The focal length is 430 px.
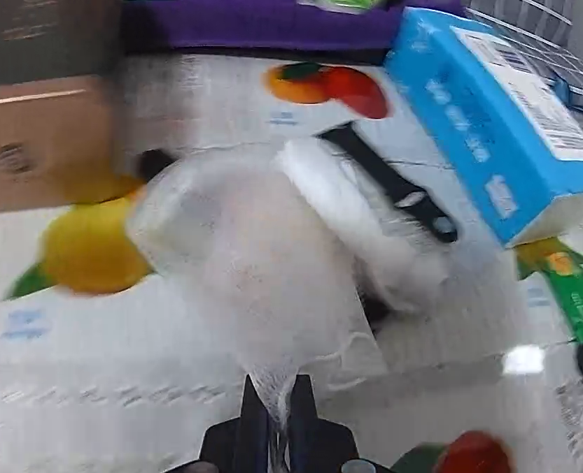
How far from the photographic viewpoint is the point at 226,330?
0.470 feet

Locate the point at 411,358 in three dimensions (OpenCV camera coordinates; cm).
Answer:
(5.2, 5.1, 17.2)

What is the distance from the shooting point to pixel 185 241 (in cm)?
15.2

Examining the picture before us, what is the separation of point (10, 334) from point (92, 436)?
2.03 inches

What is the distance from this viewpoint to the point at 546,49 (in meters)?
0.42

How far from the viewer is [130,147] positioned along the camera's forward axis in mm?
200

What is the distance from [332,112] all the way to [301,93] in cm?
2.2

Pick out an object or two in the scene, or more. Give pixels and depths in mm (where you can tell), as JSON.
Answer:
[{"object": "clear plastic bag", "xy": [253, 248]}, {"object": "black watch strap", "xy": [392, 184], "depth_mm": 229}, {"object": "gold box", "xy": [23, 107], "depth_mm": 127}, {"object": "blue tissue pack", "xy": [491, 128], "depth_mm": 211}]

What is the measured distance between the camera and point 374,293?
0.564 ft

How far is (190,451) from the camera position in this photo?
0.13 metres

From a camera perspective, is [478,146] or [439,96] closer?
[478,146]

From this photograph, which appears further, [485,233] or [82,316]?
[485,233]

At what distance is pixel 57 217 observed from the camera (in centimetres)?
16.9

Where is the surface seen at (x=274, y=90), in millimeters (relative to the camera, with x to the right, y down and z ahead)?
(-10, -89, 250)

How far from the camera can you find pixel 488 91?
0.21 m

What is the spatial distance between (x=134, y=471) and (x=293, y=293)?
85mm

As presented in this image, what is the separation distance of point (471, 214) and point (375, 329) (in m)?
0.10
